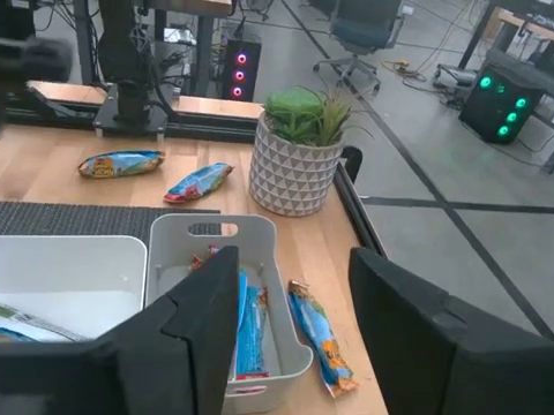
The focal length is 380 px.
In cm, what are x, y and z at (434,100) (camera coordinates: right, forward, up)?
(165.8, 399.6, 112.8)

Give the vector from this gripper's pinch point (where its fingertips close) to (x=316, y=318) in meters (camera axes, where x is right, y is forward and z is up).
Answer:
(0.036, 0.297, -0.102)

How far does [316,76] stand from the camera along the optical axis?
3878 millimetres

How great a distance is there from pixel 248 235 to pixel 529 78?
3.780m

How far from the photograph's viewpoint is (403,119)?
3425 mm

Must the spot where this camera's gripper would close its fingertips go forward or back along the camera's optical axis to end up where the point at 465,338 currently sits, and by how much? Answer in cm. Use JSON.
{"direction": "back", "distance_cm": 4.9}

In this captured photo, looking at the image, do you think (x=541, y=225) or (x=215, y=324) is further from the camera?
(x=541, y=225)

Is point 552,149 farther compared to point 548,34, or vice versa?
point 552,149

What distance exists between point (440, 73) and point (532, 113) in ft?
4.968

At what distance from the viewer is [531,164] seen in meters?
3.178

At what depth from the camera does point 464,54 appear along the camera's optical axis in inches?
187.23

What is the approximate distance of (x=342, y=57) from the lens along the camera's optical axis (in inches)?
176.55

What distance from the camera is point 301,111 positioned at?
1.721ft

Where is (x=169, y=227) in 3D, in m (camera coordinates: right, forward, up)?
(-0.121, 0.416, -0.023)

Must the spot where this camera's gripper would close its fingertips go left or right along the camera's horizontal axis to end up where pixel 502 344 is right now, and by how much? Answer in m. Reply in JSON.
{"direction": "right", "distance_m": 0.028}

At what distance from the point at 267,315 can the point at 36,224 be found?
0.318 m

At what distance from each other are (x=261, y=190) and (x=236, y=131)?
214 mm

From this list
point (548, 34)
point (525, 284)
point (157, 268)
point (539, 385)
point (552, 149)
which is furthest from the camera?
point (552, 149)

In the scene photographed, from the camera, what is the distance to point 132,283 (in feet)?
1.328

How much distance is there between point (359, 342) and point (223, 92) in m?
2.684

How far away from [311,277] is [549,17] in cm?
404.5

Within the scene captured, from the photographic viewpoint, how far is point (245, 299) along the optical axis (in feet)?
1.346

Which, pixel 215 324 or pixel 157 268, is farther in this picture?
pixel 157 268

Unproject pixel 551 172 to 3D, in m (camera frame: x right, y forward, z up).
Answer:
(2.237, 3.121, 0.288)

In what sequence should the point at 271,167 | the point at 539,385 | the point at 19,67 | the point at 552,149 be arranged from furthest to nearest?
1. the point at 552,149
2. the point at 271,167
3. the point at 19,67
4. the point at 539,385

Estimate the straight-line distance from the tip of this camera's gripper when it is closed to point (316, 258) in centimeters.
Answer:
41.5

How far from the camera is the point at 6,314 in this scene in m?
0.343
